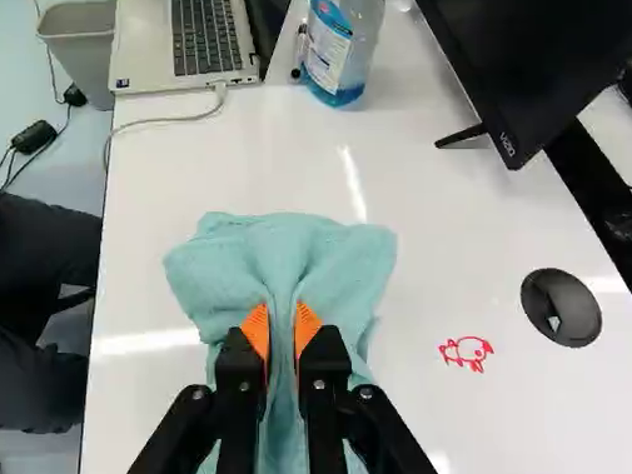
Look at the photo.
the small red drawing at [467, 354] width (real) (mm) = 33
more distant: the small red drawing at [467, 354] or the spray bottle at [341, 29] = spray bottle
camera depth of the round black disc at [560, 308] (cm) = 32.2
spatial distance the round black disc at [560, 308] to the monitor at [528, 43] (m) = 0.284
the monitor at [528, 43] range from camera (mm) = 303
